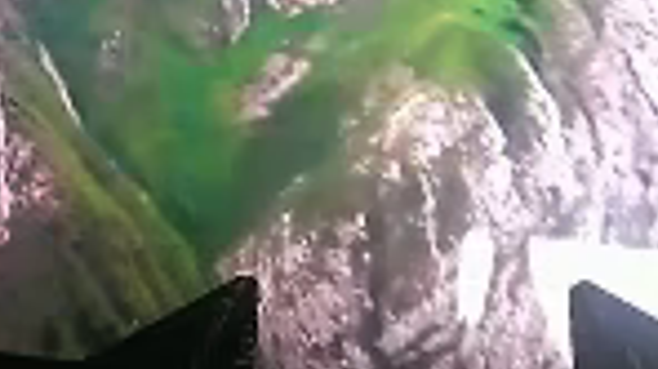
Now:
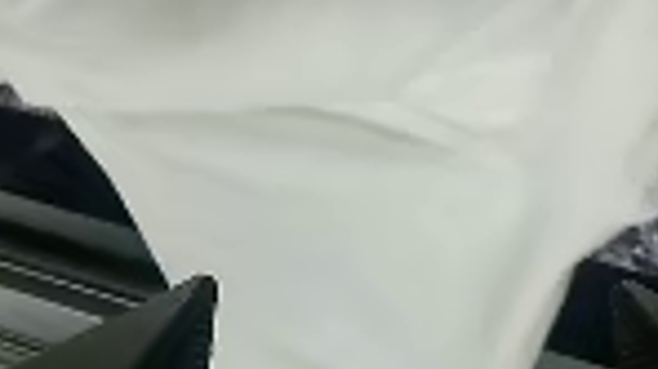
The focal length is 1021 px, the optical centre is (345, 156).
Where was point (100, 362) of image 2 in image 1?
on the gripper
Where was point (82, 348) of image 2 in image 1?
on the gripper
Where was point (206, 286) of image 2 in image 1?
on the gripper
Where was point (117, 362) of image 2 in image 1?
on the gripper
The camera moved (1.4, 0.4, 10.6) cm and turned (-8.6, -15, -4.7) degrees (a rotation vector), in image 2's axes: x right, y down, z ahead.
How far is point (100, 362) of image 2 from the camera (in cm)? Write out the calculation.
Match in image 1: it moves with the camera, so can't triangulate
Depth by eye ≈ 12.8 cm
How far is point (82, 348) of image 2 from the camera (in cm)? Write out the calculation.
Match in image 1: it moves with the camera, so can't triangulate
Depth by eye ≈ 13.3 cm
